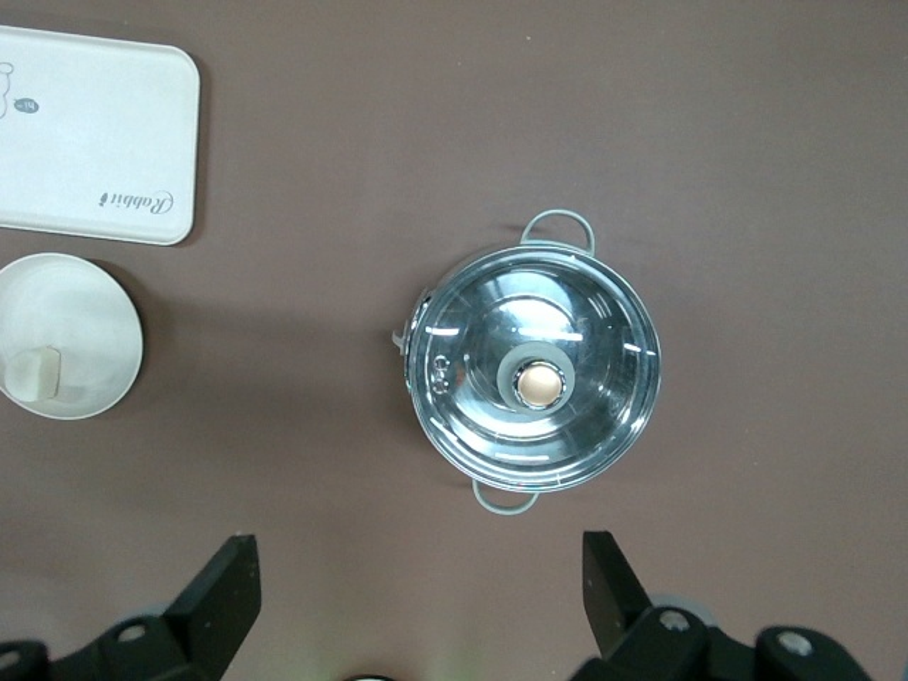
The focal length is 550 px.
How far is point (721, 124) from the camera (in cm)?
61.4
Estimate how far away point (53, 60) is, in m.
0.619
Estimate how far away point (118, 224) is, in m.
0.644
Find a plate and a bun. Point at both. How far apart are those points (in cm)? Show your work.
Plate: pixel (92, 305), depth: about 65.5 cm
Bun: pixel (31, 375), depth: about 65.4 cm
Offset in the image plane: about 11.1 cm
Depth offset = 65.5 - 65.4 = 0.1 cm
Distance = sqrt(offset in the image plane^2 + depth offset^2) = sqrt(11.1^2 + 0.1^2) = 11.1 cm
